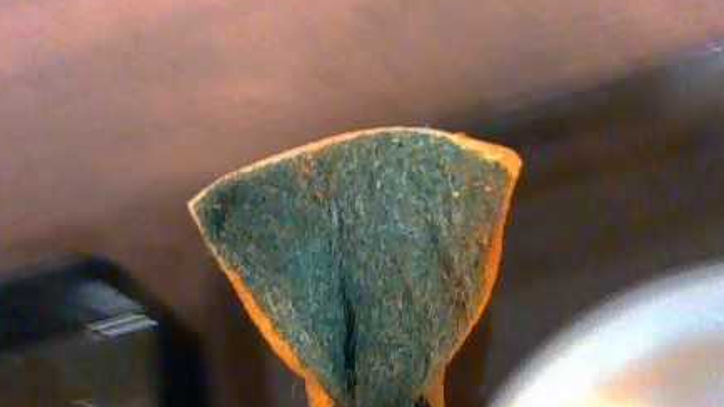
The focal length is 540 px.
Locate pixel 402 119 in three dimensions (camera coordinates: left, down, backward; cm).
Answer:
(-1.5, -3.0, -19.7)

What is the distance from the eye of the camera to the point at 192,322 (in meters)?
0.180

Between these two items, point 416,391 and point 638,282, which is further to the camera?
point 638,282

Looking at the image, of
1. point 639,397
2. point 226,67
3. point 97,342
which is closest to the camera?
point 639,397

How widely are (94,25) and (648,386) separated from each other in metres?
0.263

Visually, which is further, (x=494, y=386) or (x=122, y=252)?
(x=122, y=252)

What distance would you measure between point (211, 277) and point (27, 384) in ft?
0.230

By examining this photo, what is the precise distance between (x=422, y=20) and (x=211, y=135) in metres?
0.094

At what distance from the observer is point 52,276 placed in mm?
169

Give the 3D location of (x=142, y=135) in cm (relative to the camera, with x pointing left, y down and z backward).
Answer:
(8.7, -2.7, -22.1)

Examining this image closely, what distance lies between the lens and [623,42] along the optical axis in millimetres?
190

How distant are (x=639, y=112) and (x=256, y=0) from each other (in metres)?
0.161

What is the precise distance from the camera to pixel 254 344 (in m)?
0.171

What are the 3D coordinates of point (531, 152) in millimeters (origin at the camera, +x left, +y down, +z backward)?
(-56, -17, -179)

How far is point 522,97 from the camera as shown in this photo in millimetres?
189

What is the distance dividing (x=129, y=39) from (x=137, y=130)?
0.165 ft

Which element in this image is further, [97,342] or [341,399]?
[97,342]

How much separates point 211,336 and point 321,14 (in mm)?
135

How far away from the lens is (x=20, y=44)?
260 millimetres

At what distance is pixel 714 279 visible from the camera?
0.462 ft

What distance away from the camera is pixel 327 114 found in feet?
0.673

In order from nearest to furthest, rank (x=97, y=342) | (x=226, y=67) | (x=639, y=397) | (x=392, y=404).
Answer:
(x=392, y=404)
(x=639, y=397)
(x=97, y=342)
(x=226, y=67)

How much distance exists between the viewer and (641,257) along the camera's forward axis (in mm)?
157
